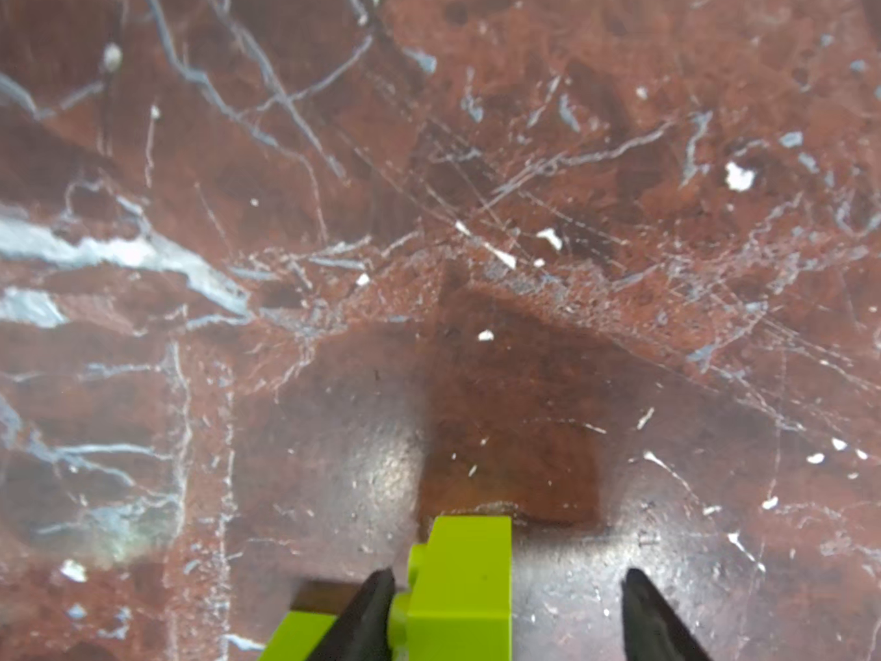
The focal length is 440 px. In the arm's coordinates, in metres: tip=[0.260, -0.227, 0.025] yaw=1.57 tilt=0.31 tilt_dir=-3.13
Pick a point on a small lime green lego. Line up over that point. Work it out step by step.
Small lime green lego: at (457, 606)
Spot straight below the gripper: (502, 600)
Gap right in the image ≈ -0.008 m
Gap up in the image ≈ 0.010 m
Image right, in the arm's axes = (cos(yaw), sin(yaw)) = (cos(1.57), sin(1.57)) = (0.001, 1.000)
Image up, in the arm's axes = (-sin(yaw), cos(yaw)) = (-1.000, 0.001)
Move = gap right * image right + gap up * image up = -0.008 * (0.001, 1.000) + 0.010 * (-1.000, 0.001) = (-0.010, -0.008) m
New position = tip + move = (0.260, -0.227) + (-0.010, -0.008) = (0.250, -0.235) m
Length of the move = sqrt((-0.010)^2 + (-0.008)^2) = 0.013 m
Lined up already (within 0.02 m)? 0.013 < 0.02, so yes
